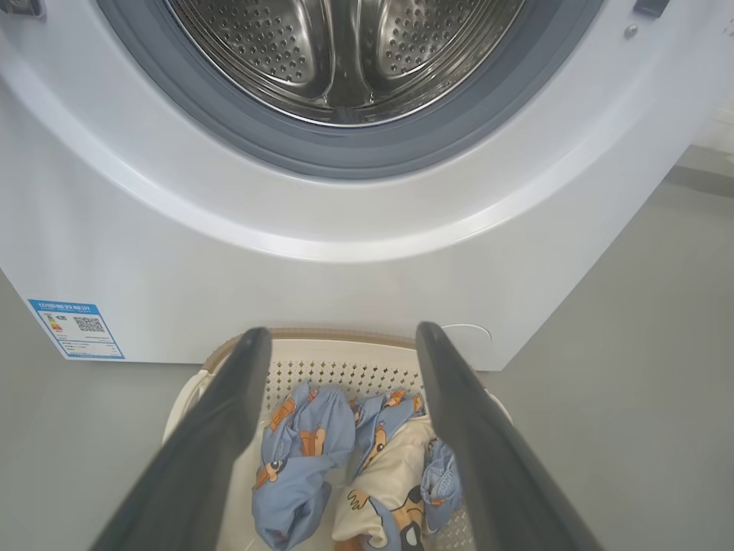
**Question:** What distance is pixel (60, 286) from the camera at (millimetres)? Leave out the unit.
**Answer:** 359

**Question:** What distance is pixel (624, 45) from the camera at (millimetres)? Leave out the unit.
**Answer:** 279

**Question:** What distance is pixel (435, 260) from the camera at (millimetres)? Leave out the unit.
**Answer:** 385

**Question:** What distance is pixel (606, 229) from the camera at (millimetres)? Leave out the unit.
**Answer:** 380

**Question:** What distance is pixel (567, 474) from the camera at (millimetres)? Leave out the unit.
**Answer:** 495

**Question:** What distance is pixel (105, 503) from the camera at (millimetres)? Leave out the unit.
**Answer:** 366

